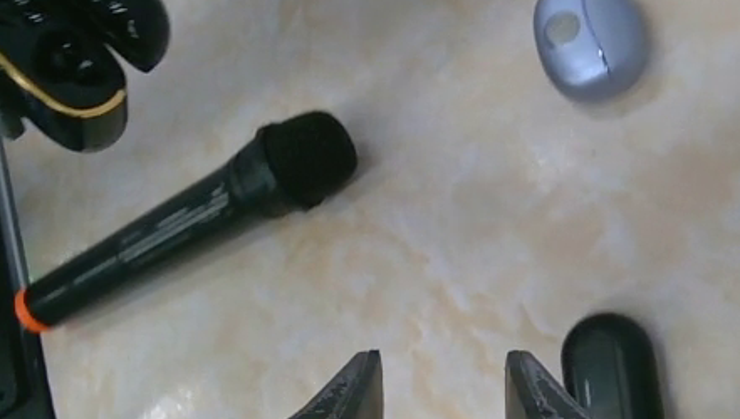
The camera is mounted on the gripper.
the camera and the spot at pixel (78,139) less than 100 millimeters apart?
No.
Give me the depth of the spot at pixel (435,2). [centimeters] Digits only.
40.6
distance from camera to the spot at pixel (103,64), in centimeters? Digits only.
19.9
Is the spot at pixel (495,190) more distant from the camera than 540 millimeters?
No.
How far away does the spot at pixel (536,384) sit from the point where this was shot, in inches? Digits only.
4.6
